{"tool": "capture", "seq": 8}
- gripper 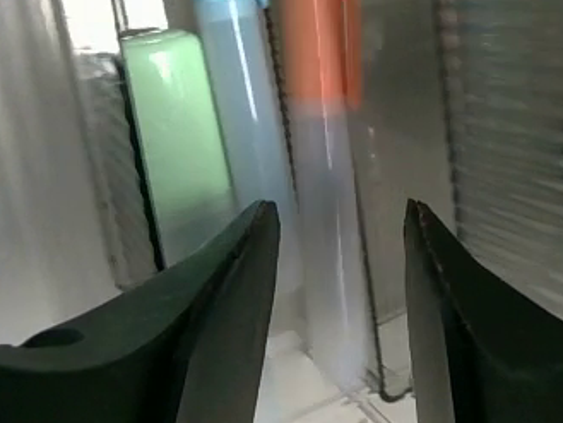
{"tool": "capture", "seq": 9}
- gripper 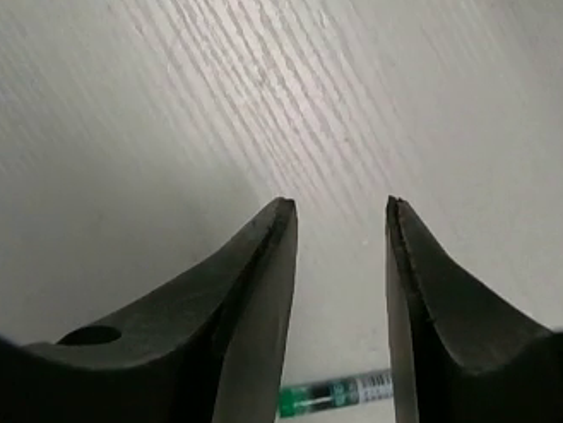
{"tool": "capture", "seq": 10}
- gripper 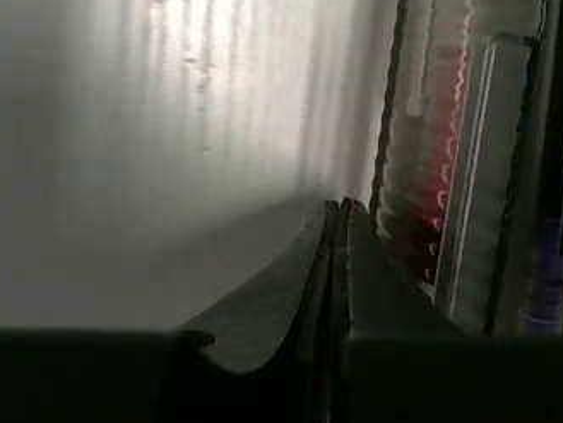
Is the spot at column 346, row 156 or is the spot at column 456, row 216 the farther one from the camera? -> the spot at column 346, row 156
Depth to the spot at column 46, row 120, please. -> 5.3 inches
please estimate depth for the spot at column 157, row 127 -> 5.6 inches
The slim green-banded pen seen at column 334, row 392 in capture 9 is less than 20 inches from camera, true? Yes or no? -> yes
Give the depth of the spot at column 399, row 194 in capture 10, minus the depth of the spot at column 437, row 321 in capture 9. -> 2.6 inches
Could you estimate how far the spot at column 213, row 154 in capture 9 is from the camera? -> 9.3 inches
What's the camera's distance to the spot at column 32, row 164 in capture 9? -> 9.0 inches
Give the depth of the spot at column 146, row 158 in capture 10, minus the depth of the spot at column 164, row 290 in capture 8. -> 1.7 inches
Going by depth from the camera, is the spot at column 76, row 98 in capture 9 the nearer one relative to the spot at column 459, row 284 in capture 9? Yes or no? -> no
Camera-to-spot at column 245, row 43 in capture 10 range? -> 5.6 inches
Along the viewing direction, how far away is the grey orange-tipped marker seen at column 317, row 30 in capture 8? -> 7.2 inches
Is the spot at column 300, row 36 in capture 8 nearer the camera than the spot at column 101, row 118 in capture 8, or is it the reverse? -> the spot at column 300, row 36 in capture 8
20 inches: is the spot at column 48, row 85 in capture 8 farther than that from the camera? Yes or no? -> no
